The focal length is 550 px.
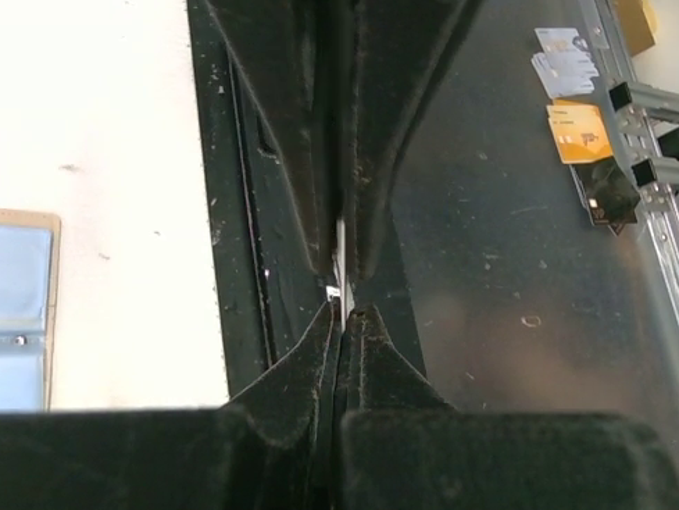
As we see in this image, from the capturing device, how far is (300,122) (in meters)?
0.10

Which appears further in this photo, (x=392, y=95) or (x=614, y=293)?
(x=614, y=293)

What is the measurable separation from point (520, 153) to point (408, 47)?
53.4 centimetres

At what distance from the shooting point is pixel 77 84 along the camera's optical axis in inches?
14.91

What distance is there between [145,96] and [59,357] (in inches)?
7.44

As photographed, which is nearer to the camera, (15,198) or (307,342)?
(307,342)

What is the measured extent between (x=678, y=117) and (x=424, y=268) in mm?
541

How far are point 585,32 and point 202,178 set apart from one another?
586 mm

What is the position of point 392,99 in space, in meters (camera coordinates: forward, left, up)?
(0.089, -0.009, 0.026)

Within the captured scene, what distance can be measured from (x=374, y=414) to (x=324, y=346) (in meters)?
0.07

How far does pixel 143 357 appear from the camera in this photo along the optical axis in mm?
349

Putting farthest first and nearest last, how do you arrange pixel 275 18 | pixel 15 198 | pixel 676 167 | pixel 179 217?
pixel 676 167 > pixel 179 217 > pixel 15 198 > pixel 275 18

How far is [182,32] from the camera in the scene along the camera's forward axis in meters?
0.43

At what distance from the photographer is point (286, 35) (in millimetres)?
83

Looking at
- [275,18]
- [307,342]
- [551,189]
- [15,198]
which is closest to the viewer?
[275,18]

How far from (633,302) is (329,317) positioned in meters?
0.58

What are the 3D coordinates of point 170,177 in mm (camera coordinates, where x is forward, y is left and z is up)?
(390, 118, 55)

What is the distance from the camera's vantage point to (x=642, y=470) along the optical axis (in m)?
0.03

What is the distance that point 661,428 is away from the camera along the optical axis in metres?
0.56

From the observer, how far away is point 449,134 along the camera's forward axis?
1.747 feet

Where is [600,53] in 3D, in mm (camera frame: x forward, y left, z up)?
(713, -358, 276)

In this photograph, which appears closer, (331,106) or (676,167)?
(331,106)

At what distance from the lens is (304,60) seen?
0.09 meters
